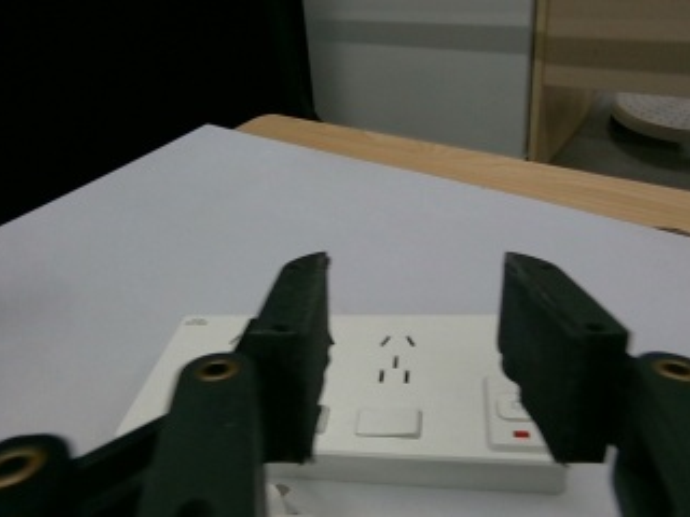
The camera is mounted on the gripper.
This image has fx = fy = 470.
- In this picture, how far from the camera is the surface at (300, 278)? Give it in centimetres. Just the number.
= 9.3
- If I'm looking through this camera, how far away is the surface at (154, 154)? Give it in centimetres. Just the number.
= 58.5
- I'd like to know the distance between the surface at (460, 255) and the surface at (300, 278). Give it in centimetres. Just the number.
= 25.9
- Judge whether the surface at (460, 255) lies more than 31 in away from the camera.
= no
